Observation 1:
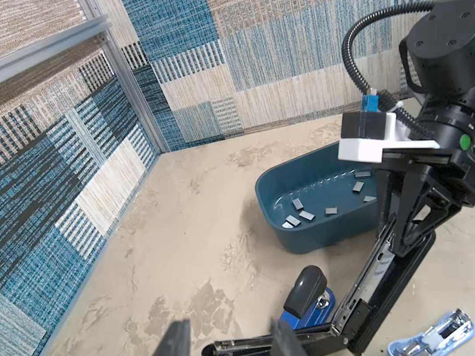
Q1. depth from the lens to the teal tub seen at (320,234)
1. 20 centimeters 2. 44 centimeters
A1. 2

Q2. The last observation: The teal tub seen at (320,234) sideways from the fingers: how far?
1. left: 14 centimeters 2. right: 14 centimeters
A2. 2

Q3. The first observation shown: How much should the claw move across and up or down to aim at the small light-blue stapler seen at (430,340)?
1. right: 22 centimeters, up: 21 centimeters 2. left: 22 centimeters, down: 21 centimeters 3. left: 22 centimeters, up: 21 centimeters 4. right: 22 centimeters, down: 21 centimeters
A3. 4

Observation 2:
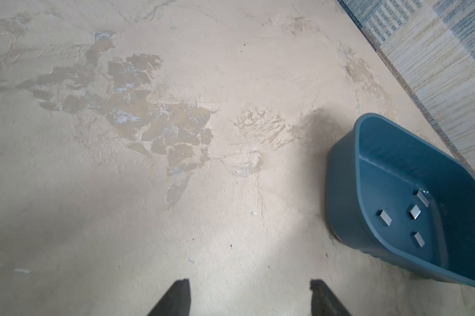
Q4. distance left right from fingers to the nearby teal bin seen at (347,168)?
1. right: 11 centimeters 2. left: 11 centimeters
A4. 1

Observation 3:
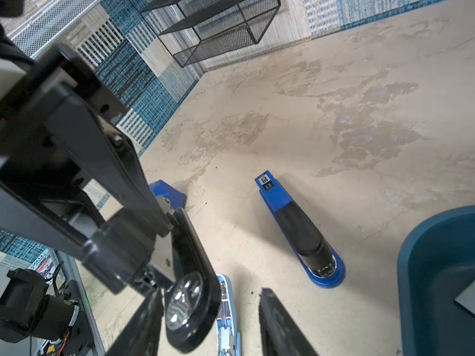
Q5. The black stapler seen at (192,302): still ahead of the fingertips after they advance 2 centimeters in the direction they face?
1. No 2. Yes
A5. 1

